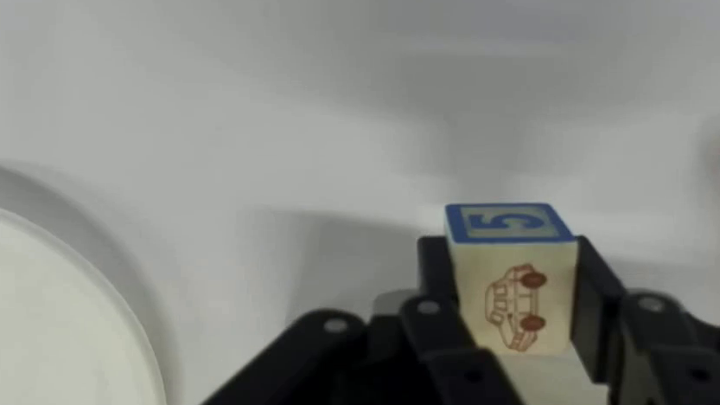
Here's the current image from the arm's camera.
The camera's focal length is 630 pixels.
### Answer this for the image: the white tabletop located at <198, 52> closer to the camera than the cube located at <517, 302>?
no

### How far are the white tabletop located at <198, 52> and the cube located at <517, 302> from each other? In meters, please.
0.122 meters

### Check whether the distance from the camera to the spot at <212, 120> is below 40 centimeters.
yes

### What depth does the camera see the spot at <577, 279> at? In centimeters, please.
14.8 centimeters

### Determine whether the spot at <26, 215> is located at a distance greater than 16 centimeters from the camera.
yes

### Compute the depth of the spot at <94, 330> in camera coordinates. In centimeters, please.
22.1 centimeters

